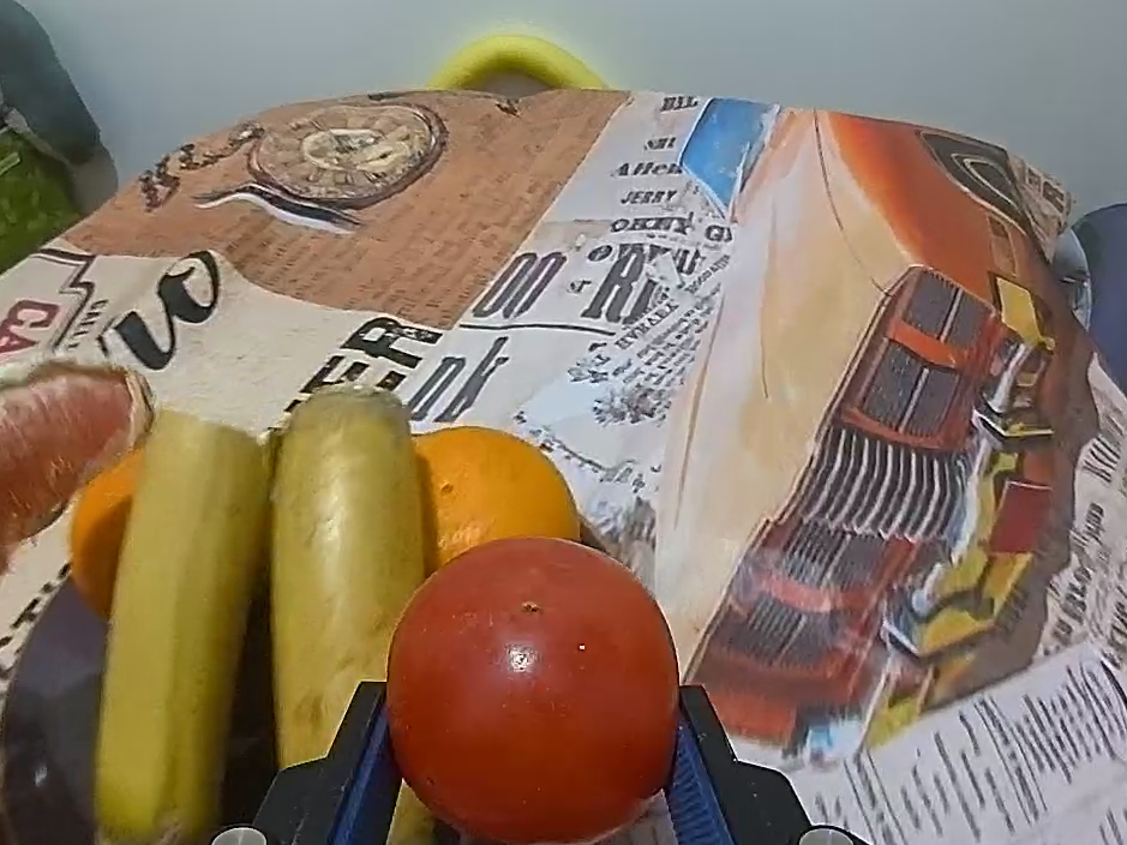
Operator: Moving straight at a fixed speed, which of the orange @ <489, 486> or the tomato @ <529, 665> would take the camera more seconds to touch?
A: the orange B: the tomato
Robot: A
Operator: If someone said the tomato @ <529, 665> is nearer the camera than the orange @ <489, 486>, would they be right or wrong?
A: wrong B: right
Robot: B
